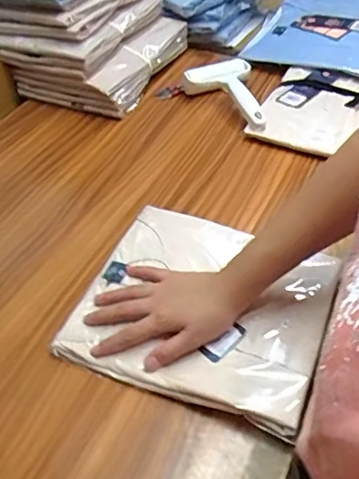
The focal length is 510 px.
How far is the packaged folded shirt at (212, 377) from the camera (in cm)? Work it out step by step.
Edges: (68, 317), (306, 402)
Physical span ≈ 27.4 cm
Span in pixels = √((306 − 68)² + (402 − 317)²) = 253 px
Depth = focal length × physical span / span in pixels = 510 × 27.4 / 253 = 55.2 cm
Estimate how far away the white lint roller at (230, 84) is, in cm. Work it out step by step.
Edges: (181, 78), (265, 122)
Physical span ≈ 15.6 cm
Span in pixels = √((265 − 181)² + (122 − 78)²) = 95 px
Depth = focal length × physical span / span in pixels = 510 × 15.6 / 95 = 83.7 cm
